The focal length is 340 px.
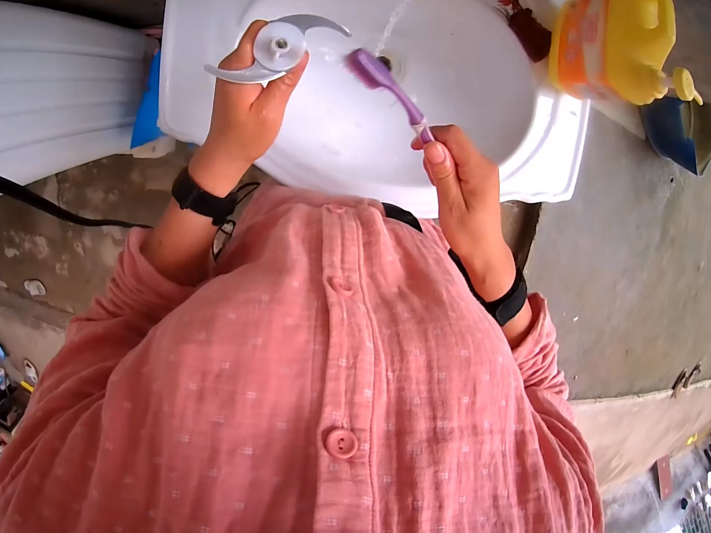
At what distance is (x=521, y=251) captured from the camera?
1265 mm

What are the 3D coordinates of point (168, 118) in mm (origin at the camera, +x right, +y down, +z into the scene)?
(-247, -205, 381)

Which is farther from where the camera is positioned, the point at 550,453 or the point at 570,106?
the point at 570,106

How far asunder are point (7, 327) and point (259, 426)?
2.305 m

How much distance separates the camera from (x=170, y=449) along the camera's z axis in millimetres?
119

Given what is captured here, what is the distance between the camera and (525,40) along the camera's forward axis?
0.344 m

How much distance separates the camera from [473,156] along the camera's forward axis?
234 mm

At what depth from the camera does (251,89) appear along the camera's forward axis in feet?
0.657

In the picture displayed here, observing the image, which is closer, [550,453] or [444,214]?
[550,453]

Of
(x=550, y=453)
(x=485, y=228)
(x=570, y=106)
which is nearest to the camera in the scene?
(x=550, y=453)

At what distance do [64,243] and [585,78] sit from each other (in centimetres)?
194.9

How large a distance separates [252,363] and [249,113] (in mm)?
164

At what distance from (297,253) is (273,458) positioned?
13.0 cm

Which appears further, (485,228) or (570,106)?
(570,106)

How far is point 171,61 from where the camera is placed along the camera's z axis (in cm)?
34.5

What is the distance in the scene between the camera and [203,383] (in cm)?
14.7

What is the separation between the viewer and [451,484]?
0.138 metres

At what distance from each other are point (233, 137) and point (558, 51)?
1.371 ft

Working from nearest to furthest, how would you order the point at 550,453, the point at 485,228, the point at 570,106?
1. the point at 550,453
2. the point at 485,228
3. the point at 570,106

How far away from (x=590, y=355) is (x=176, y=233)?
197.7cm

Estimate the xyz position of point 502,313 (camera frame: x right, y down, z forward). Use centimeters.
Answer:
(13.6, 4.2, 28.8)

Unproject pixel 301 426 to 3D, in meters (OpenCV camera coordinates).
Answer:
(-0.023, 0.076, 0.148)

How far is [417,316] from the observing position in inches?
7.94
